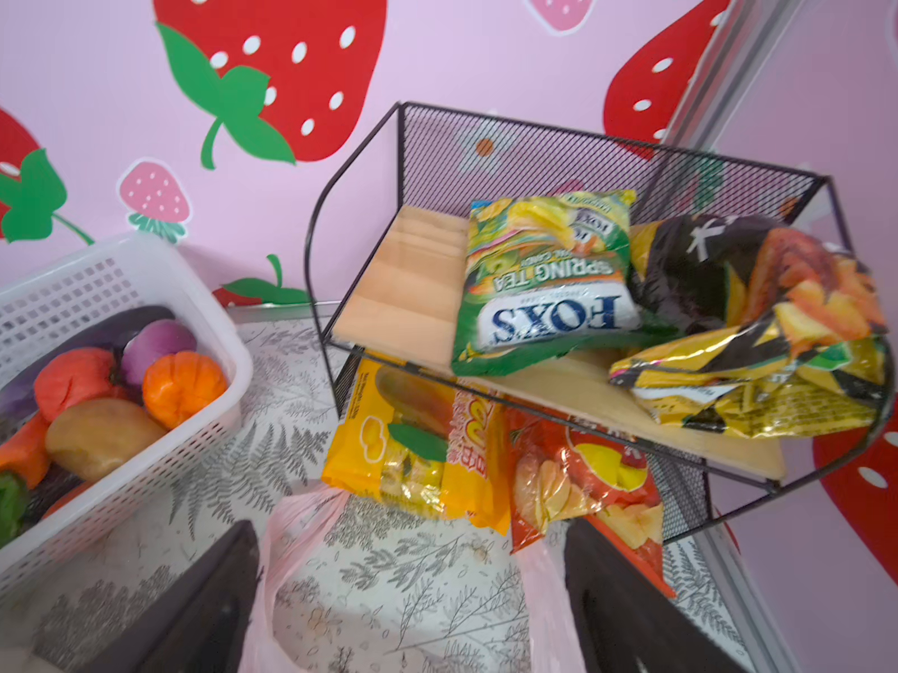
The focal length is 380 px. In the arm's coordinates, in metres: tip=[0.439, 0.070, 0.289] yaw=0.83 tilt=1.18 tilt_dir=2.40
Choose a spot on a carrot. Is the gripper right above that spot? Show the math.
Carrot: pixel (22, 456)
Where the gripper would land: (402, 633)
Gap right in the image: about -0.296 m
Gap up in the image: about 0.097 m
Image right, in the arm's axes = (cos(yaw), sin(yaw)) = (cos(0.83), sin(0.83)) = (0.675, 0.738)
Image up, in the arm's axes = (-sin(yaw), cos(yaw)) = (-0.738, 0.675)
Move = gap right * image right + gap up * image up = -0.296 * (0.675, 0.738) + 0.097 * (-0.738, 0.675) = (-0.271, -0.153) m
Goal = tip + move = (0.439, 0.070) + (-0.271, -0.153) = (0.168, -0.083) m
Distance to move = sqrt((-0.271)^2 + (-0.153)^2) = 0.311 m
Lined up (within 0.02 m)? 0.311 >= 0.02, so no
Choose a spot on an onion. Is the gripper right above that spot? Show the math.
Onion: pixel (164, 337)
Where the gripper would land: (402, 633)
Gap right in the image: about -0.242 m
Gap up in the image: about 0.218 m
Image right, in the arm's axes = (cos(yaw), sin(yaw)) = (cos(0.83), sin(0.83)) = (0.675, 0.738)
Image up, in the arm's axes = (-sin(yaw), cos(yaw)) = (-0.738, 0.675)
Move = gap right * image right + gap up * image up = -0.242 * (0.675, 0.738) + 0.218 * (-0.738, 0.675) = (-0.324, -0.031) m
Goal = tip + move = (0.439, 0.070) + (-0.324, -0.031) = (0.115, 0.039) m
Distance to move = sqrt((-0.324)^2 + (-0.031)^2) = 0.325 m
Lined up (within 0.02 m)? 0.325 >= 0.02, so no
